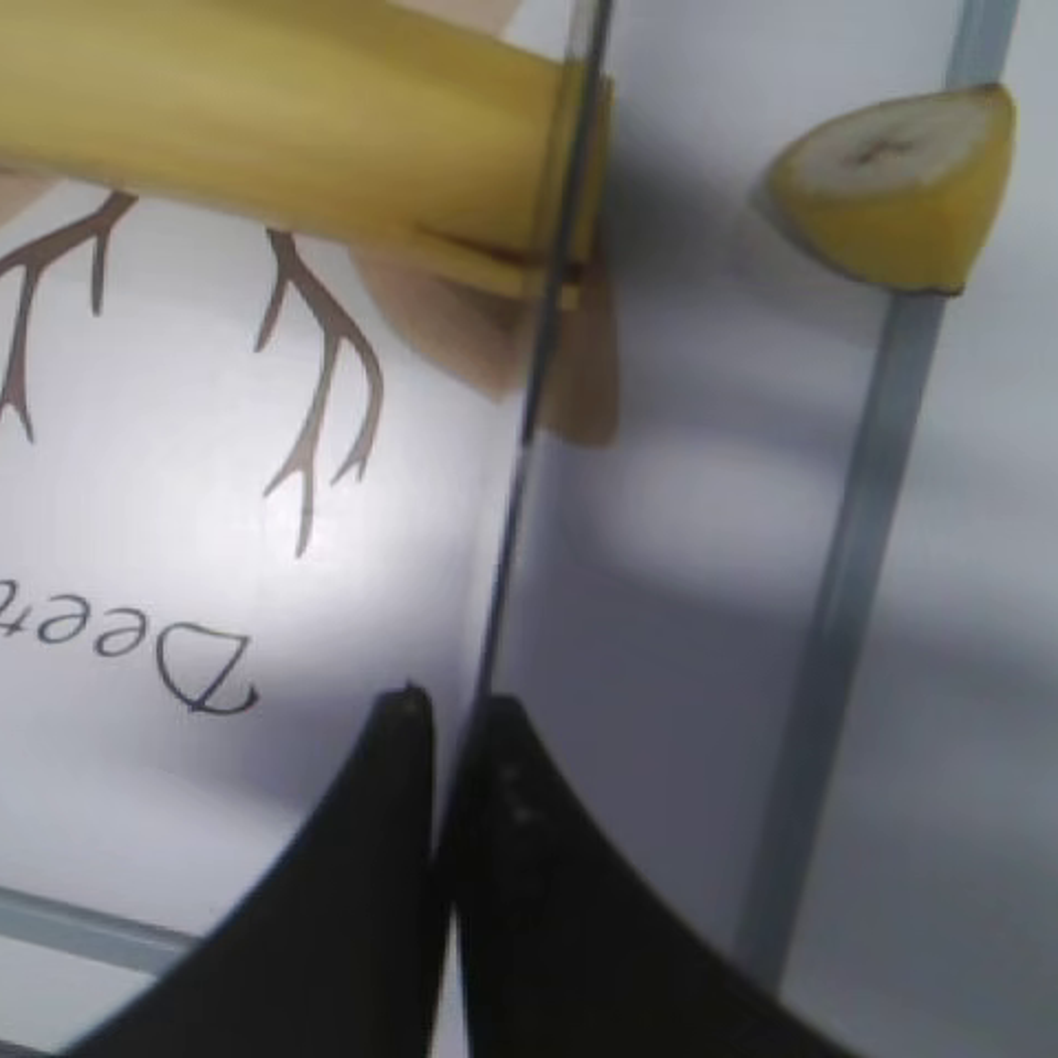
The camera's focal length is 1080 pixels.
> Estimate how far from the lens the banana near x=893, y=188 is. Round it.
about 14 centimeters
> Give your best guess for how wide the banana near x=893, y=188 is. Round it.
about 3 centimeters
